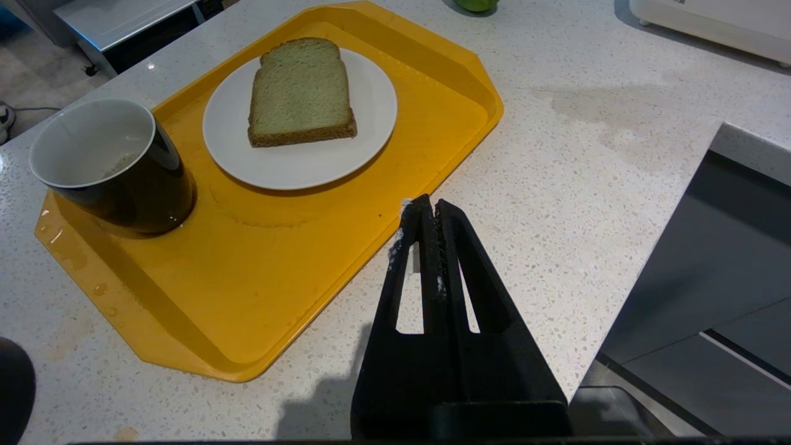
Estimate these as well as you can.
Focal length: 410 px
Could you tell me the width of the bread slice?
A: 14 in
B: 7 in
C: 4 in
C
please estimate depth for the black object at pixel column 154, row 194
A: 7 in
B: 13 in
B
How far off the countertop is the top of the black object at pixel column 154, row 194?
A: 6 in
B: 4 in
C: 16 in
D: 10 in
B
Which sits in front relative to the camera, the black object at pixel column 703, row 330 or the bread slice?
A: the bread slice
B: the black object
A
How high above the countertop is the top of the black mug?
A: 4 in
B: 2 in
A
